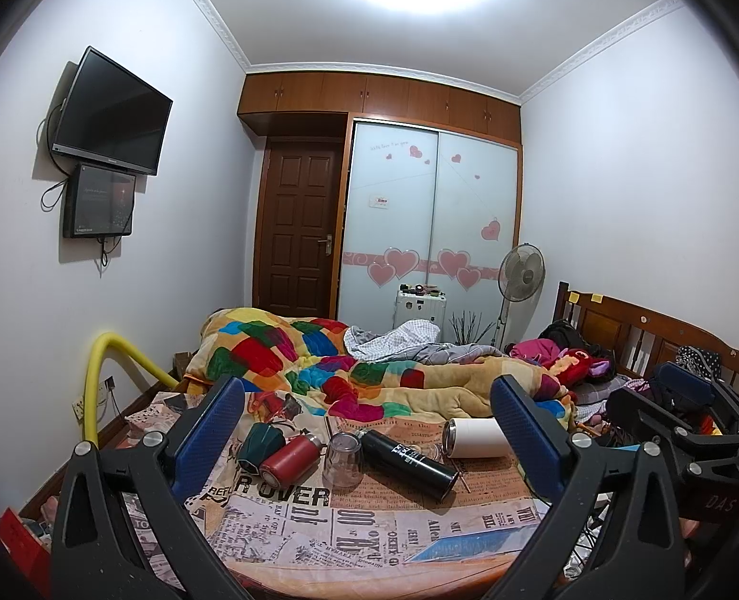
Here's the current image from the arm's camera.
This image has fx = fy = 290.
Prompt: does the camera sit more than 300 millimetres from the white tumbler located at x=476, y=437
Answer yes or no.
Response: yes

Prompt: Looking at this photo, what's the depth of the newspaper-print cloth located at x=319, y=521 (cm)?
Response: 36.0 centimetres

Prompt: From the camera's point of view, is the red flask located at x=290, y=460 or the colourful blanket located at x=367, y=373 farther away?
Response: the colourful blanket

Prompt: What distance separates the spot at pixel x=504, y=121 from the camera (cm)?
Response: 213.3 centimetres

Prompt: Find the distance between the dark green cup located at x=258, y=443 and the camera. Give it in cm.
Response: 45.1 centimetres

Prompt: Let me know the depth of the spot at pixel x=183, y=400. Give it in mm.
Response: 745 millimetres

